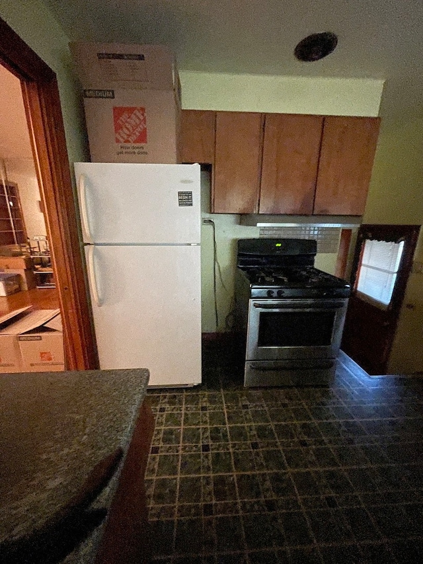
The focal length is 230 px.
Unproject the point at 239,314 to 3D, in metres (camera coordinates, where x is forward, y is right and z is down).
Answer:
(2.22, 0.27, 0.32)

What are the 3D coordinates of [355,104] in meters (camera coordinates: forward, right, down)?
(2.03, 1.28, -1.58)

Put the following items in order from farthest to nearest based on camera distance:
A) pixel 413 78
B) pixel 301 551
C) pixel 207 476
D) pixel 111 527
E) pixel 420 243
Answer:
pixel 420 243
pixel 413 78
pixel 207 476
pixel 301 551
pixel 111 527

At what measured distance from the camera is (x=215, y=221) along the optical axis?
2.34 metres

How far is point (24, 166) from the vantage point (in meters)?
3.81

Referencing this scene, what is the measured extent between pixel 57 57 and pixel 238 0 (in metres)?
1.12

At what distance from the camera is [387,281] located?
238 centimetres

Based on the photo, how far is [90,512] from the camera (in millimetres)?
362

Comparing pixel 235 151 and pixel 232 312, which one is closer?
pixel 235 151

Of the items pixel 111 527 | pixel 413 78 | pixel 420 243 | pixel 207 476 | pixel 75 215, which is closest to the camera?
pixel 111 527

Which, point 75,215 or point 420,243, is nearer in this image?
point 75,215

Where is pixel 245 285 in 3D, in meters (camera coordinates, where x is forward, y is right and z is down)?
(1.93, 0.29, 0.03)

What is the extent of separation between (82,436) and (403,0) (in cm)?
238

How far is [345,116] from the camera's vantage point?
198 cm

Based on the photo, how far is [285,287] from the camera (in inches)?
68.9

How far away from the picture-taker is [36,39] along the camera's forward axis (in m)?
1.22

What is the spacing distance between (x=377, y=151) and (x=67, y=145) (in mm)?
3199

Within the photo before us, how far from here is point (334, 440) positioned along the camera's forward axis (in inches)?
60.2

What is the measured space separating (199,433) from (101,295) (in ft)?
3.84

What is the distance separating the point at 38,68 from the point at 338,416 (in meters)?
2.89

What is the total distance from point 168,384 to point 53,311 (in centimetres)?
132

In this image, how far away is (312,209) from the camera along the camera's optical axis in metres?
2.03

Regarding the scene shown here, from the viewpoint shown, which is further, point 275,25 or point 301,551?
point 275,25
